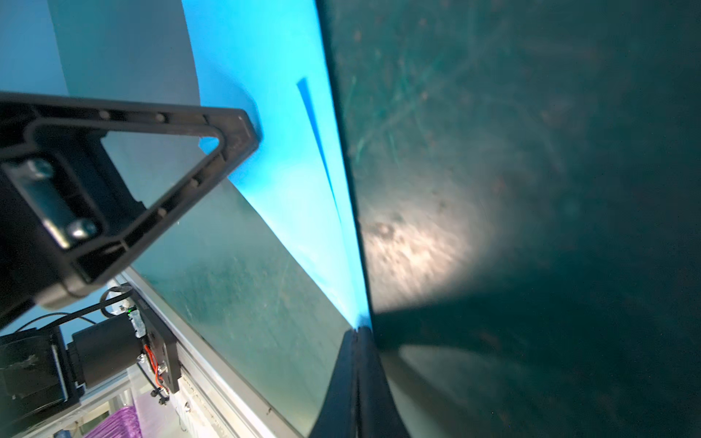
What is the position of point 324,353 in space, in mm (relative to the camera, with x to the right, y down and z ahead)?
(-13, 65, 114)

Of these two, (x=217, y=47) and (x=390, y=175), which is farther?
(x=217, y=47)

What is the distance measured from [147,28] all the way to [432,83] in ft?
0.688

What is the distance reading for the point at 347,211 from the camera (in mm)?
89

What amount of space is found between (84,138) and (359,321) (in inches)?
4.91

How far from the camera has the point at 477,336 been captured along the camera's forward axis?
0.070 m

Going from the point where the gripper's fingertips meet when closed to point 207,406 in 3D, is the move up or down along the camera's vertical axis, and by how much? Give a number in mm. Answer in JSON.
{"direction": "down", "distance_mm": 124}

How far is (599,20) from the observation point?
1.84 inches

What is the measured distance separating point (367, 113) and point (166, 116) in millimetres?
77

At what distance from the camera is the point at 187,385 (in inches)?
10.13

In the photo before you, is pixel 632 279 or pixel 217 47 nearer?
pixel 632 279

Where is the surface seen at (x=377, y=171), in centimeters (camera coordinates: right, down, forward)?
(0.8, -1.0, 8.1)

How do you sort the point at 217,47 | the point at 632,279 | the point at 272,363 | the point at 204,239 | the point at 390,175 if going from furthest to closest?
the point at 204,239 > the point at 272,363 > the point at 217,47 > the point at 390,175 > the point at 632,279

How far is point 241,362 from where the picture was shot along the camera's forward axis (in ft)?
0.563

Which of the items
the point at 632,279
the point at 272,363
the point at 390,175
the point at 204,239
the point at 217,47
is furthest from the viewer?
the point at 204,239

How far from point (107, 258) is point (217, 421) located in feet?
0.695

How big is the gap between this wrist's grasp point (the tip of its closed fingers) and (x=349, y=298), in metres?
0.016

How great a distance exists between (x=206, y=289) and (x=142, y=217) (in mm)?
118

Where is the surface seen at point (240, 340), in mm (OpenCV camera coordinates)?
(-76, 86, 166)

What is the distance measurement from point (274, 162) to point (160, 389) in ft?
1.205

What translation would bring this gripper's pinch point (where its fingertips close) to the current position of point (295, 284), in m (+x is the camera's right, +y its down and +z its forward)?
(-0.026, -0.015, 0.023)

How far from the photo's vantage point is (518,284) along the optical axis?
0.204ft

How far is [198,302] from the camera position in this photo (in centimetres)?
20.2

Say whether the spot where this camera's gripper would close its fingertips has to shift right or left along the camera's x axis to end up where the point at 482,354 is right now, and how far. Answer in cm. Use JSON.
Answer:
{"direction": "right", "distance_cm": 3.8}

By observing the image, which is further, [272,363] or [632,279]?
[272,363]

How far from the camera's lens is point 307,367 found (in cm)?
12.3

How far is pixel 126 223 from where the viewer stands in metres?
0.094
